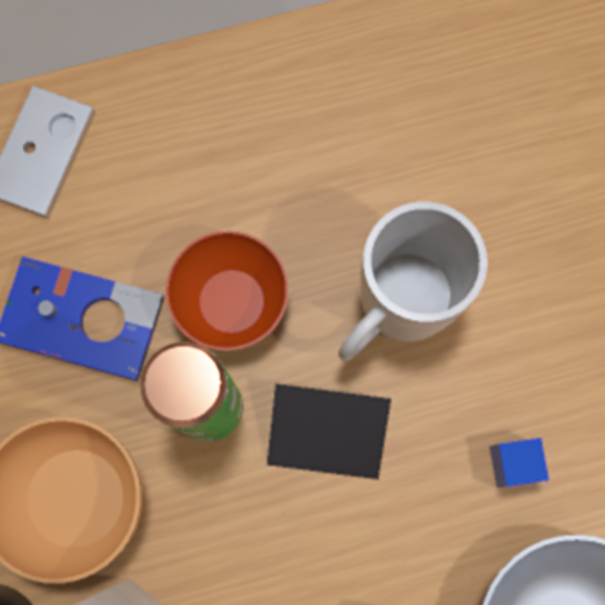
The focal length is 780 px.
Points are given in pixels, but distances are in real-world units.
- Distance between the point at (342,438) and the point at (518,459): 0.130m
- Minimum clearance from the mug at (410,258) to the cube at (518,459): 0.093m
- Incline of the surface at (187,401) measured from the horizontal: 0 degrees
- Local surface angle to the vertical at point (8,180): 90 degrees
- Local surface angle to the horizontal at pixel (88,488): 0 degrees
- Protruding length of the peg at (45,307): 0.011m
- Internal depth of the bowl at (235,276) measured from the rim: 0.035m
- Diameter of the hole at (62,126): 0.022m
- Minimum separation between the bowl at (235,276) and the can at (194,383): 0.013m
